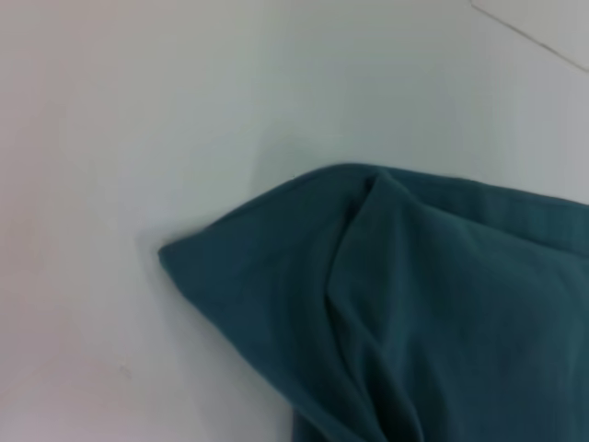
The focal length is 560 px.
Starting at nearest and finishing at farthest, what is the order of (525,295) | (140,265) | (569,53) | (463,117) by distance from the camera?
(140,265)
(525,295)
(463,117)
(569,53)

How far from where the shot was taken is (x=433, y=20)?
313 millimetres

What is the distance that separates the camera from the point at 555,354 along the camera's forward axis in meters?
0.247

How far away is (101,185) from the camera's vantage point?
0.649 feet

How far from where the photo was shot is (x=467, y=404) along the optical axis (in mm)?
223

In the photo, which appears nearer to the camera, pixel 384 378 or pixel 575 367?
pixel 384 378

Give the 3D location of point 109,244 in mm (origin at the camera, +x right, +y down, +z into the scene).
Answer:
(-62, 7, 195)

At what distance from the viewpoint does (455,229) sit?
0.739 ft

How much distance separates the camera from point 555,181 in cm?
33.4

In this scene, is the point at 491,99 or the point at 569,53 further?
the point at 569,53

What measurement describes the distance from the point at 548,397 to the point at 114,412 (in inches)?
7.04

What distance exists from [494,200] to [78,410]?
0.746 feet

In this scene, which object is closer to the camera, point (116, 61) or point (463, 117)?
point (116, 61)

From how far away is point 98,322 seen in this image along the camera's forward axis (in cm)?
18.7

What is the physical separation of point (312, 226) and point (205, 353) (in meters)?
0.067

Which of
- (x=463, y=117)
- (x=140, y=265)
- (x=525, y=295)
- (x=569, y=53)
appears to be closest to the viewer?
(x=140, y=265)

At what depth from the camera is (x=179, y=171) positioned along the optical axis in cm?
21.4

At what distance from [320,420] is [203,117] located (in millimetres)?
124

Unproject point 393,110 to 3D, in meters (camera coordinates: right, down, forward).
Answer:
(0.052, -0.057, 0.281)

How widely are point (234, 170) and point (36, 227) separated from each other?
0.251 ft

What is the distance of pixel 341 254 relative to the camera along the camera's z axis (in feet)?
0.707

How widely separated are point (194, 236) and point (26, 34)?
0.299 feet

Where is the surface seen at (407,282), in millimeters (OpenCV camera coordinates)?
(45, 22, 212)
